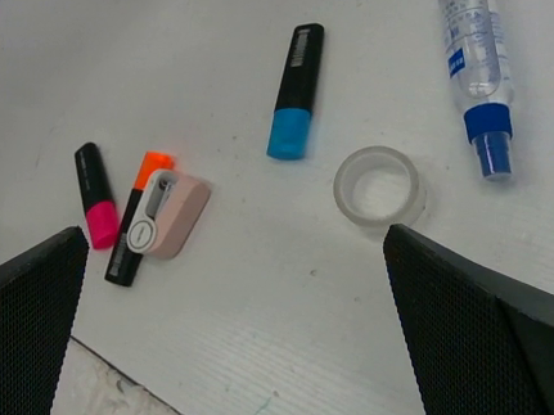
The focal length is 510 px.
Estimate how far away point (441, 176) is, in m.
0.29
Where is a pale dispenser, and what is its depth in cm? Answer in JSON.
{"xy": [169, 215], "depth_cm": 35.7}
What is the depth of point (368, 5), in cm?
36.5
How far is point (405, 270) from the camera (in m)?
0.13
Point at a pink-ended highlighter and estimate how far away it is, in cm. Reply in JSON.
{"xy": [94, 194], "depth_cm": 41.7}
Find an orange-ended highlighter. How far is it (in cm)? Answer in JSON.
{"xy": [122, 262], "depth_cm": 37.8}
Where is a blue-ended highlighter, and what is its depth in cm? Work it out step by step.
Position in the image: (296, 91)
Edge pixels: (279, 88), (315, 95)
Size in the image = sqrt((315 - 279)^2 + (95 - 88)^2) = 37 px
True size ≈ 2.5 cm
Depth = focal length * true size / size in the image = 510 * 2.5 / 37 = 34.5 cm
